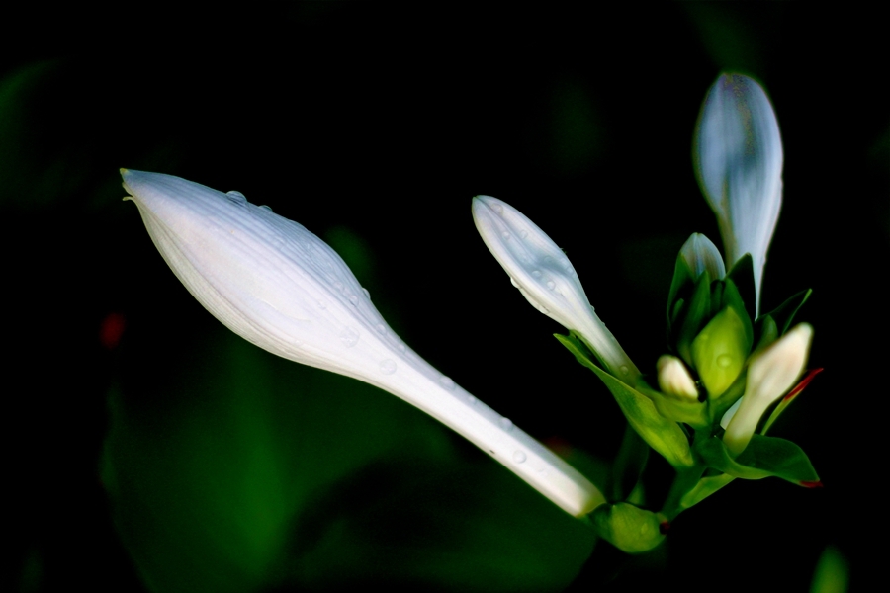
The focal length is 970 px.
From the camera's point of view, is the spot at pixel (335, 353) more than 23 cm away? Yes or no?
no
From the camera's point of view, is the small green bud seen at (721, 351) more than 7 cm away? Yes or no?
yes
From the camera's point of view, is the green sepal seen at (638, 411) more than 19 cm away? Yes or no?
no
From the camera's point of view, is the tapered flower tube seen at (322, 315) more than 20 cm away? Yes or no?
no
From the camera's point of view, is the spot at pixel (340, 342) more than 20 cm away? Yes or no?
no
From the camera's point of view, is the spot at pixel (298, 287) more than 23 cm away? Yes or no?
no
